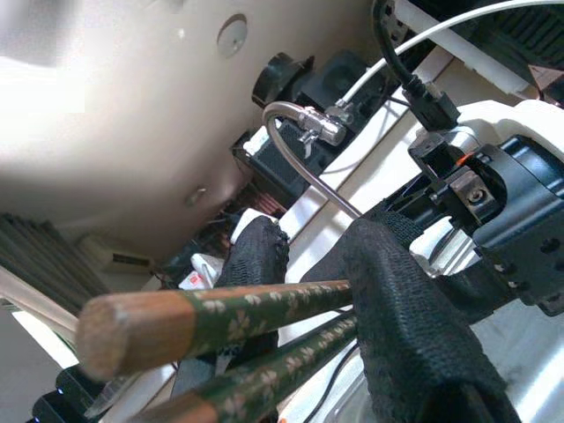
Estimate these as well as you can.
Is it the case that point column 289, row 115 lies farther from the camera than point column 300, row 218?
no

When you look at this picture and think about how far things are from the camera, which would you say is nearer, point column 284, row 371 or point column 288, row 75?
point column 284, row 371

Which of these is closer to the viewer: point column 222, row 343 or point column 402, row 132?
point column 222, row 343

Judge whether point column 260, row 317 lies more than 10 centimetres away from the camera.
no

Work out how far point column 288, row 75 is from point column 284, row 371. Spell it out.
sixty-nine centimetres

